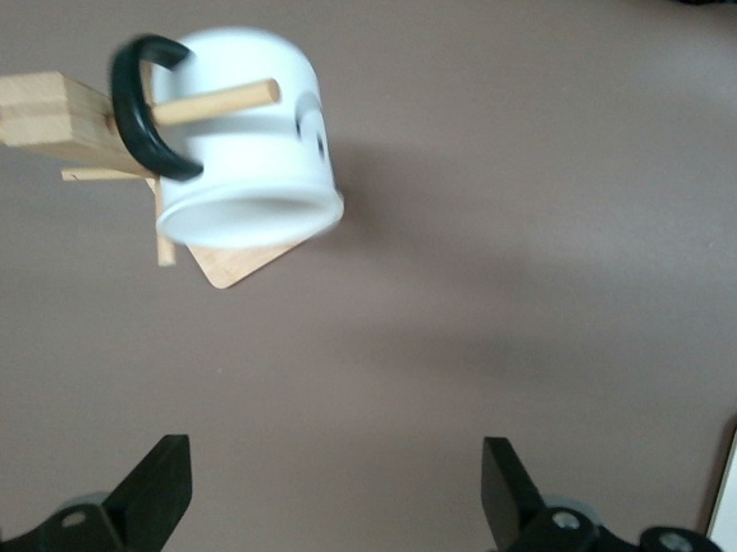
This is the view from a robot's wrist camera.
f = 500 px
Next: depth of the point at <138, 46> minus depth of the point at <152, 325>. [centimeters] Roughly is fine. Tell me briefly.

Roughly -32 cm.

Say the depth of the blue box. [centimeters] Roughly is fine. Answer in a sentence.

I can't tell, because I don't see any blue box.

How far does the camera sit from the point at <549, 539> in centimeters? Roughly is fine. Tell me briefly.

Estimated at 10 cm.

